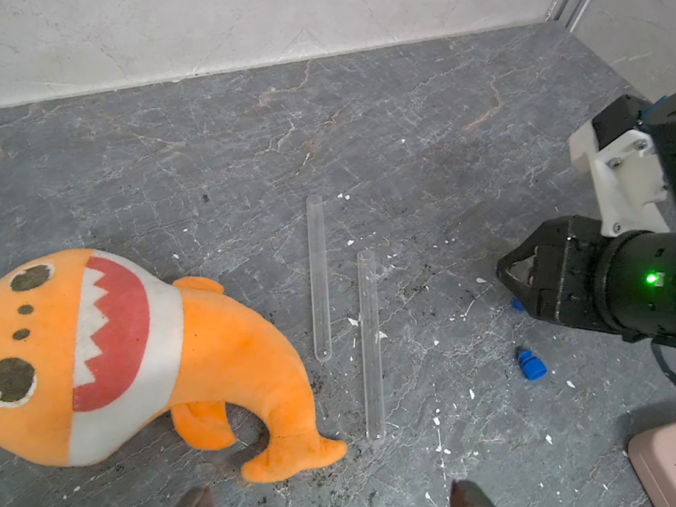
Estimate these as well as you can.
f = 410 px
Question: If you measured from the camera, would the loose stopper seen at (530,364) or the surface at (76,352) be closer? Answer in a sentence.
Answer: Of the loose stopper seen at (530,364) and the surface at (76,352), the camera is closer to the surface at (76,352).

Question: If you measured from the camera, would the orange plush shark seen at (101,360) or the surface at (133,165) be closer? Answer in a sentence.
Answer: Of the orange plush shark seen at (101,360) and the surface at (133,165), the camera is closer to the orange plush shark seen at (101,360).

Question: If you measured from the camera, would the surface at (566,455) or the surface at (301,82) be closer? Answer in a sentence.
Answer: Of the surface at (566,455) and the surface at (301,82), the camera is closer to the surface at (566,455).

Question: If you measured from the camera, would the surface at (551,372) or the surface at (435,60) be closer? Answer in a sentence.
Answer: Of the surface at (551,372) and the surface at (435,60), the camera is closer to the surface at (551,372).

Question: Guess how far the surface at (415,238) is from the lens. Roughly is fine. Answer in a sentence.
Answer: Along the camera's viewing axis, the surface at (415,238) is 393 mm out.

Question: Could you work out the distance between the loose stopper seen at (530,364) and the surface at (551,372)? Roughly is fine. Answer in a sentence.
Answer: From the loose stopper seen at (530,364) to the surface at (551,372) it is 26 mm.

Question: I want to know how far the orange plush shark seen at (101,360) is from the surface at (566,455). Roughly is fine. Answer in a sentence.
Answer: Taking depth into account, the orange plush shark seen at (101,360) and the surface at (566,455) are 319 mm apart.

